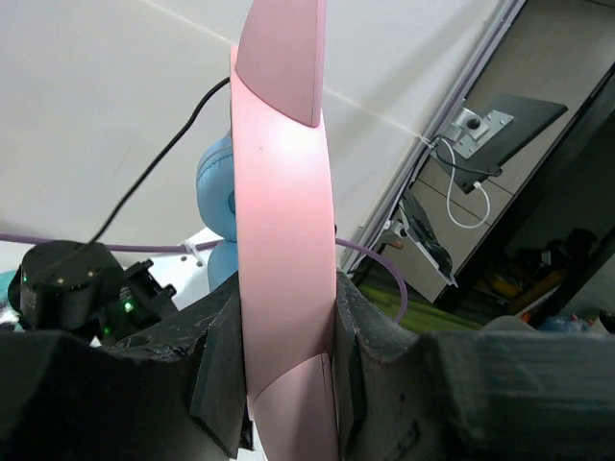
Estimate depth: point [521, 312].
A. 2.5 m B. 4.1 m C. 11.0 m D. 6.7 m
Answer: B.
Point [592, 285] is how far from the camera?
A. 5.4 m B. 2.5 m C. 7.9 m D. 3.7 m
Answer: D.
Depth of point [608, 116] from the viewer?
A. 3.0 m B. 1.8 m
Answer: A.
How far apart are point [521, 312] and the blue headphones at pixel [216, 177] in real space, point to point?
A. 4.6 m B. 9.8 m
Answer: A.
How far does point [272, 351] lie from the point of view of this shot? Round it.
Answer: 0.1 m
